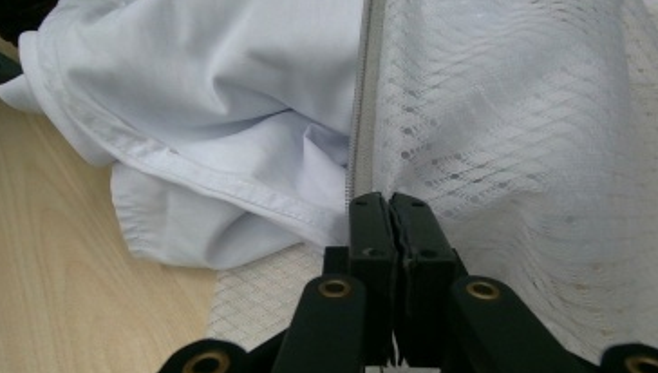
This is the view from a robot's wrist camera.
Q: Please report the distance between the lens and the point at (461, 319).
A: Roughly 62 millimetres
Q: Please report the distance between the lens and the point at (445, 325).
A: Roughly 72 millimetres
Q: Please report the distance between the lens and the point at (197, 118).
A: Roughly 173 millimetres
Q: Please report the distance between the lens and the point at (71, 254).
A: Roughly 201 millimetres
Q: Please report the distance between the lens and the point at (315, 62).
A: Roughly 158 millimetres
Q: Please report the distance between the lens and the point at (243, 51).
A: Roughly 161 millimetres
